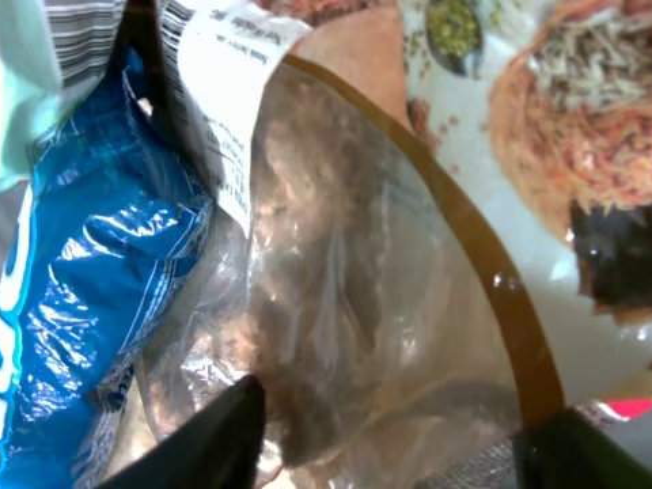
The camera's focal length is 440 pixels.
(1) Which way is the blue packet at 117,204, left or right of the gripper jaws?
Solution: It's left for the blue packet at 117,204.
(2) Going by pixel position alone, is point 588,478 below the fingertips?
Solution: Yes.
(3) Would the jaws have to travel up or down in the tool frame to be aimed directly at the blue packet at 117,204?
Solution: The gripper should go up.
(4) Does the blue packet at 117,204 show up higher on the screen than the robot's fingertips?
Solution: Yes.
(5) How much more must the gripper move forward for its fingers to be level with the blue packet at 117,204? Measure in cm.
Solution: Estimated 1.5 centimetres.
